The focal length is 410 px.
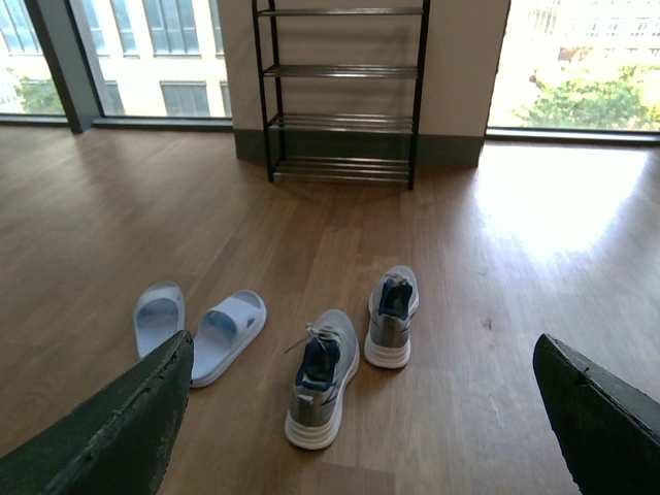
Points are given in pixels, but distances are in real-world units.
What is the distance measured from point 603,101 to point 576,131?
16.9cm

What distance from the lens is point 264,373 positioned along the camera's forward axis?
2.464 ft

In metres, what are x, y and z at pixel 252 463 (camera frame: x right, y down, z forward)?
(-0.118, 0.320, 0.617)

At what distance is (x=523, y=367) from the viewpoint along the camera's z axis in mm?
748

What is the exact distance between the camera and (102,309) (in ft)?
2.958

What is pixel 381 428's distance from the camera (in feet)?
2.163

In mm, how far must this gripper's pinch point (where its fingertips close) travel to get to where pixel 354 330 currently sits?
746

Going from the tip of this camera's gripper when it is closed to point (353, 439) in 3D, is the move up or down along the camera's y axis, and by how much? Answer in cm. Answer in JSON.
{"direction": "down", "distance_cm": 27.3}

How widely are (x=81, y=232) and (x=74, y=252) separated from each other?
10.8cm

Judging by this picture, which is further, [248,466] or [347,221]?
[347,221]

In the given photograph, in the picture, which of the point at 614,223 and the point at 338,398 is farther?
the point at 614,223

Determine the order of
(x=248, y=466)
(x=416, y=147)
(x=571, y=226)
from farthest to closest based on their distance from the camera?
(x=416, y=147) > (x=571, y=226) > (x=248, y=466)

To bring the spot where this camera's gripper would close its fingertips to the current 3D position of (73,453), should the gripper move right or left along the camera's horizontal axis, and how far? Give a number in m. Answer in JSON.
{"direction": "left", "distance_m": 0.047}

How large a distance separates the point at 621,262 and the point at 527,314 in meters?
0.370

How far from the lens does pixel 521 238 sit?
44.50 inches

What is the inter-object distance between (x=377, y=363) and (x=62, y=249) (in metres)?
0.918

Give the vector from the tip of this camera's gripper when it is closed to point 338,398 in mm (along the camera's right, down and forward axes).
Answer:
(6, 207, 544)

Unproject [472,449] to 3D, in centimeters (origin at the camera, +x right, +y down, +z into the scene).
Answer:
(21.8, 30.2, 62.5)

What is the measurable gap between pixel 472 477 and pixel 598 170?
55.21 inches

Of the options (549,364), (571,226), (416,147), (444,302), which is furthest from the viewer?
(416,147)

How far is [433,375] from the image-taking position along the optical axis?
738 millimetres

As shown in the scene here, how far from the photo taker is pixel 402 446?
633mm

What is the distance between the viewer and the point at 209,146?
182.3cm

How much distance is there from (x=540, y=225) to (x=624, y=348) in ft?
1.617

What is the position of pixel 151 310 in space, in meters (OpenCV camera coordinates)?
(-0.359, 0.118, 0.820)

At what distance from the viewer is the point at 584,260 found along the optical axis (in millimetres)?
1038
